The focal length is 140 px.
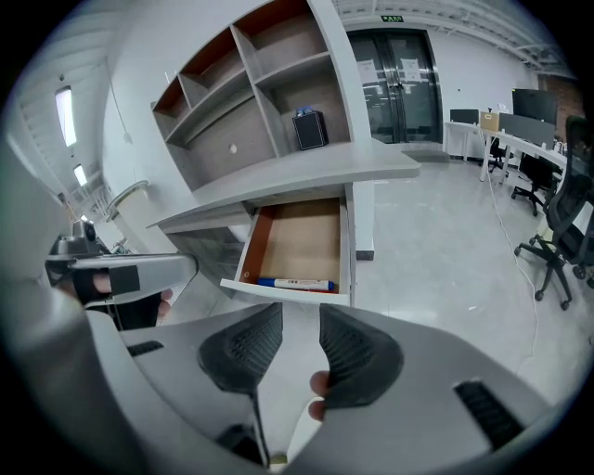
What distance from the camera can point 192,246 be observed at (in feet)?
2.195

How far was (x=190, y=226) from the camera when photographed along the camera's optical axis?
1.302 ft

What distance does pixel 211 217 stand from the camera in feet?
1.089

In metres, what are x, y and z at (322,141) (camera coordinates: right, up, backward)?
(0.075, 0.319, -0.415)

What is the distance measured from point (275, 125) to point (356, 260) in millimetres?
858

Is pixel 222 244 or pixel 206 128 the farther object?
pixel 222 244

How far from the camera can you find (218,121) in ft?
1.665

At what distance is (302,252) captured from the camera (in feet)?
0.909

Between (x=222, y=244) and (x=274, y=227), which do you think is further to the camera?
(x=222, y=244)

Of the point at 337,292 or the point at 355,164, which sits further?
the point at 337,292

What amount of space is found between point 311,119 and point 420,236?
1.061m

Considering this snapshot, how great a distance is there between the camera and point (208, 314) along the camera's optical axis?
855 mm

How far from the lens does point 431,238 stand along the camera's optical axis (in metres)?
0.807

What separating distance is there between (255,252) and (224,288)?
0.794 meters

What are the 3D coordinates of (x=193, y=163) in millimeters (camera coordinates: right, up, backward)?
(-632, 433, -661)

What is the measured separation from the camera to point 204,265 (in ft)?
2.410

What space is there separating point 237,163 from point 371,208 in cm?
72.3

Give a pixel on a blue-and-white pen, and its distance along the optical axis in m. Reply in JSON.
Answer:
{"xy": [295, 284], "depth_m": 0.235}
